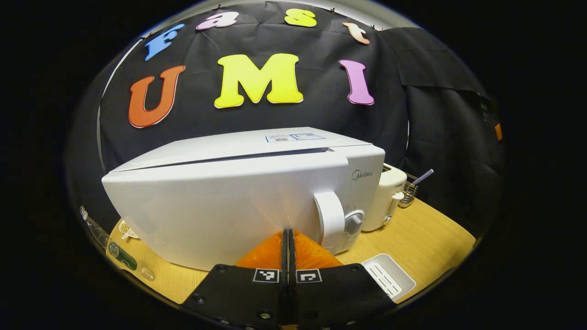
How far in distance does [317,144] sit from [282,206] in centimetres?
8.6

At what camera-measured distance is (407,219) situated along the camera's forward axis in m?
0.295

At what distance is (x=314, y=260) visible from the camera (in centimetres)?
8.3

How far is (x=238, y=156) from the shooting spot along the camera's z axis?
12.7 cm

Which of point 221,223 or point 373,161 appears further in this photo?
point 373,161

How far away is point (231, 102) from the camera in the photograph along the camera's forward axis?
44.6cm

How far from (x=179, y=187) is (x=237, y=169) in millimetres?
56

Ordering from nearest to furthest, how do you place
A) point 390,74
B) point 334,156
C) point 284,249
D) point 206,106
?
point 284,249 → point 334,156 → point 206,106 → point 390,74

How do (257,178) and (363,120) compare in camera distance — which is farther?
(363,120)

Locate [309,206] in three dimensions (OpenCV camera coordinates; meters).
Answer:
(0.016, 0.041, 0.132)

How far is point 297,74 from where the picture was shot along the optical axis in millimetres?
478

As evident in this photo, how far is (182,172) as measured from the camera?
95 millimetres

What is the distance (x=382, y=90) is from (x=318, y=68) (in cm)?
36.3

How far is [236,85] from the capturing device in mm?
430

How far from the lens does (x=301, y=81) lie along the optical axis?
0.495 metres

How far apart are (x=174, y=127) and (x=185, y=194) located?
0.494m

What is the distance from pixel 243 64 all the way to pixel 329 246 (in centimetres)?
64.9

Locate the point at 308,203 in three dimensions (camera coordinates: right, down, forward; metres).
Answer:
(0.015, 0.038, 0.131)

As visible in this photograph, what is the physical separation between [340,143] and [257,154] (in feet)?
0.317

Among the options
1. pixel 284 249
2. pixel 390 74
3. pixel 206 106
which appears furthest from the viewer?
pixel 390 74

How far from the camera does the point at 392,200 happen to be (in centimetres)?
24.5

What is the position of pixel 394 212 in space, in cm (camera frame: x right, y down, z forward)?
(23.9, 12.1, 26.9)

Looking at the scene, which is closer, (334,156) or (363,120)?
(334,156)
